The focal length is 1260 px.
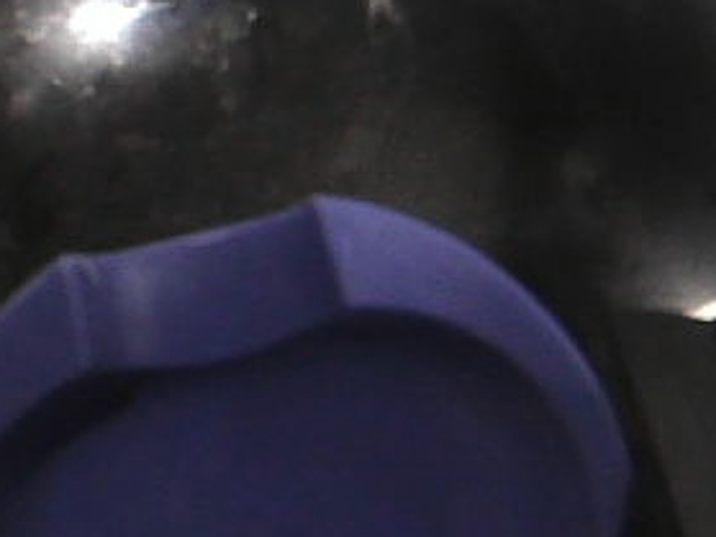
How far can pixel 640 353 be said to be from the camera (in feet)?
0.346

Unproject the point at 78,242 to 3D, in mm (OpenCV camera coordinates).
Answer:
(-39, -3, 174)

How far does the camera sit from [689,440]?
3.82 inches

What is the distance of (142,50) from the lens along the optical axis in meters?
0.168

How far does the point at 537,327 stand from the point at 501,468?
0.034 ft

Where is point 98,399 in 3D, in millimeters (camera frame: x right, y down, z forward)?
(-18, 9, 89)

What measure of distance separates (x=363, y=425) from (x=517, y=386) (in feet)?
0.037

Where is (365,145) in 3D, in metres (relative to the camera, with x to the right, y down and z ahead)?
(0.001, -0.017, 0.178)

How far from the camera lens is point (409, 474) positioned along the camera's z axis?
0.093 m

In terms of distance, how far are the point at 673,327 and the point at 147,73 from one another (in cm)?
8.8

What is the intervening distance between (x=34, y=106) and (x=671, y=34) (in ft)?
0.277

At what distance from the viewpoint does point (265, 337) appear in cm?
9.0

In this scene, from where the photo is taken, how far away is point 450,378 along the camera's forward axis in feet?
0.303

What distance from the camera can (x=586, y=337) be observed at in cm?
11.0

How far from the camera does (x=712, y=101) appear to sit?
0.162 metres

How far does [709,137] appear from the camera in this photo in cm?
16.5
